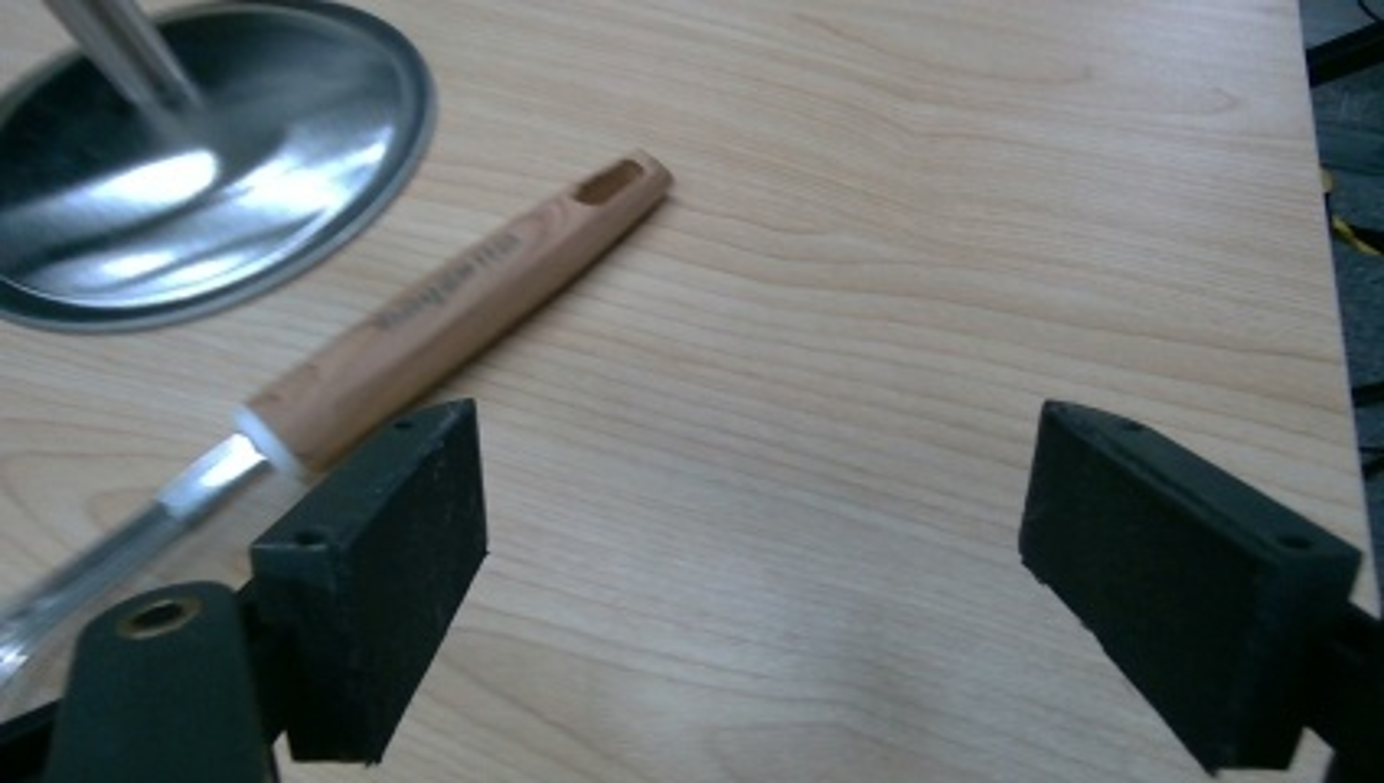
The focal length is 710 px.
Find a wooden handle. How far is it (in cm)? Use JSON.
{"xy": [305, 419], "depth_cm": 14.6}
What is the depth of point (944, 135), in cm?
21.1
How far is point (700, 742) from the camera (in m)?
0.131
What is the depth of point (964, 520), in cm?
15.1
